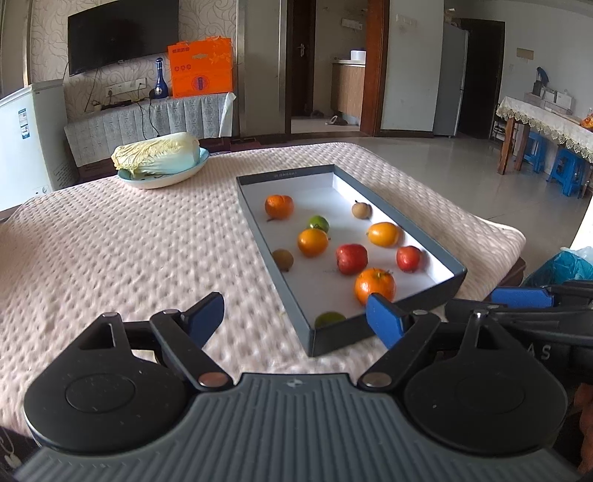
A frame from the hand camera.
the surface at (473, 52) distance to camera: 250.4 cm
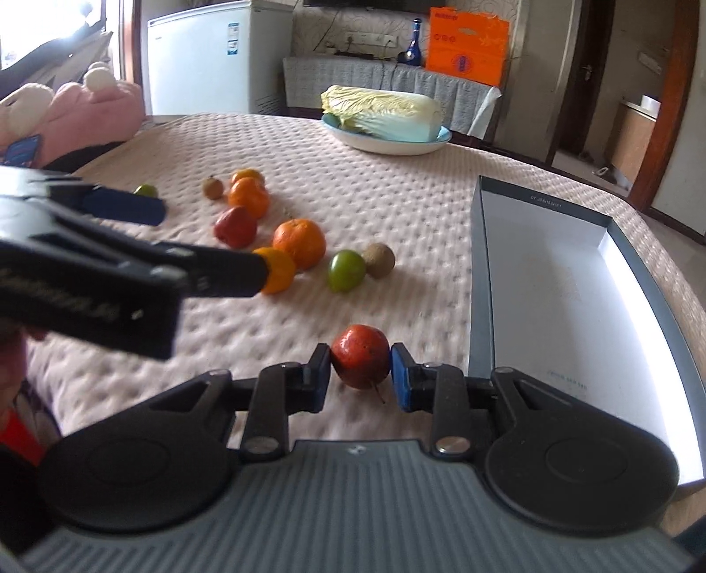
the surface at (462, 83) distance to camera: 142.6 cm
